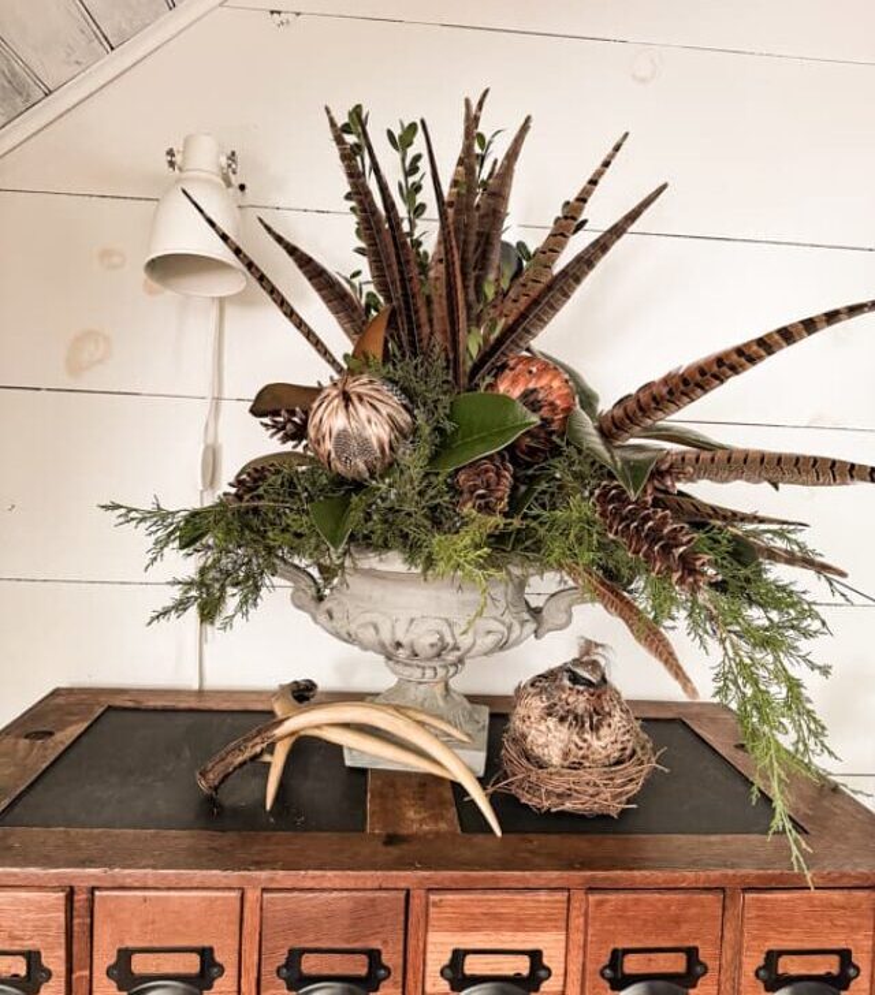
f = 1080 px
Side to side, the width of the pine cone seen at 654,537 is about 1.9 inches.
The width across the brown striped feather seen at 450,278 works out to 1.2 inches.
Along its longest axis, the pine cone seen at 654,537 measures 5.4 inches.
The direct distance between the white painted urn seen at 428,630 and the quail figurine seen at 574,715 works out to 6.9 inches.
